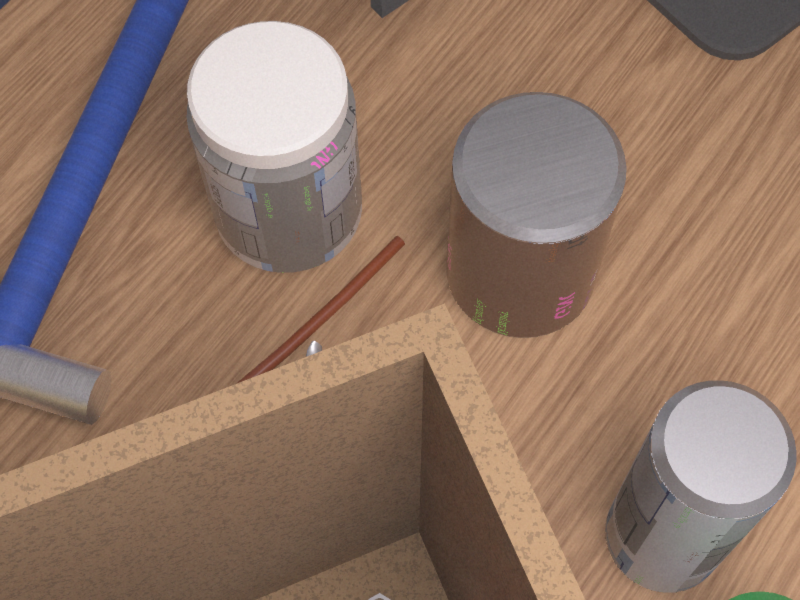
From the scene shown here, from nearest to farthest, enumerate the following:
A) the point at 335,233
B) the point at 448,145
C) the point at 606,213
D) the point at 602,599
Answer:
1. the point at 606,213
2. the point at 602,599
3. the point at 335,233
4. the point at 448,145

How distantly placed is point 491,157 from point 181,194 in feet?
0.63

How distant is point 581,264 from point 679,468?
0.13 m

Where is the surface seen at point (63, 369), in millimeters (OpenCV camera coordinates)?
(-156, 32, 610)

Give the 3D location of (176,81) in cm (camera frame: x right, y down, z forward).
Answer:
(-12.0, -11.7, 70.6)

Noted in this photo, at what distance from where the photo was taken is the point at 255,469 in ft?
1.43

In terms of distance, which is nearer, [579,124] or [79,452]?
[79,452]

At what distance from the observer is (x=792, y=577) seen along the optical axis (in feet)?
1.95

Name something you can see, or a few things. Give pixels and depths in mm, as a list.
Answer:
- can (531, 212): 547 mm

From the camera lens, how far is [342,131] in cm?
57.8

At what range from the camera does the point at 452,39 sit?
716 millimetres

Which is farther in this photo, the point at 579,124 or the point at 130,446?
the point at 579,124

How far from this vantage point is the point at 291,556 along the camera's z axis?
21.60 inches

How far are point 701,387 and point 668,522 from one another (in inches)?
2.13

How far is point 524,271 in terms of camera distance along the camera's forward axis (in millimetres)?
572

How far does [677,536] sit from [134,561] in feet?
0.67

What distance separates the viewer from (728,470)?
18.73 inches

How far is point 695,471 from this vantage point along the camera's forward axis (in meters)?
0.48
